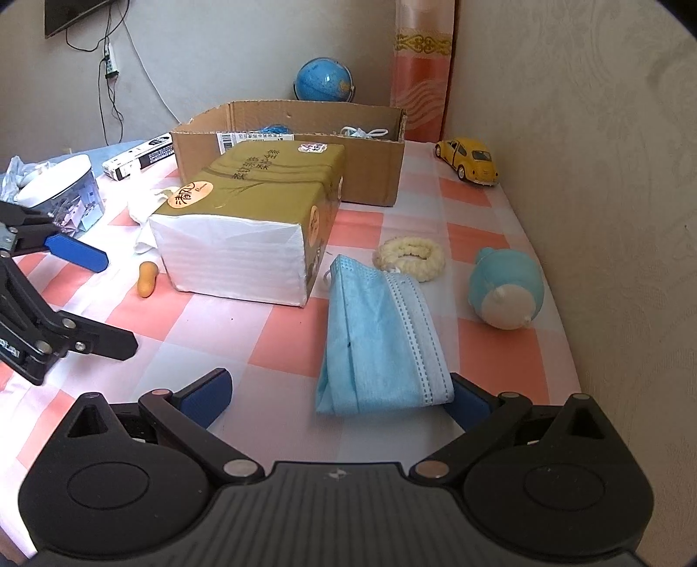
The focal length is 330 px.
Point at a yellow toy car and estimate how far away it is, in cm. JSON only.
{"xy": [468, 161], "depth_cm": 33.6}
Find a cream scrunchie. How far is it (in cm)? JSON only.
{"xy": [411, 257], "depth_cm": 21.8}
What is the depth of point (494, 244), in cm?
25.2
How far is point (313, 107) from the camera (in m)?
0.345
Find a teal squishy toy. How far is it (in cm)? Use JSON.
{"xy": [505, 287], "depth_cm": 15.9}
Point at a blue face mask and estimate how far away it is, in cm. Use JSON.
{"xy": [378, 340], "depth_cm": 14.1}
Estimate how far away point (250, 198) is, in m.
0.168
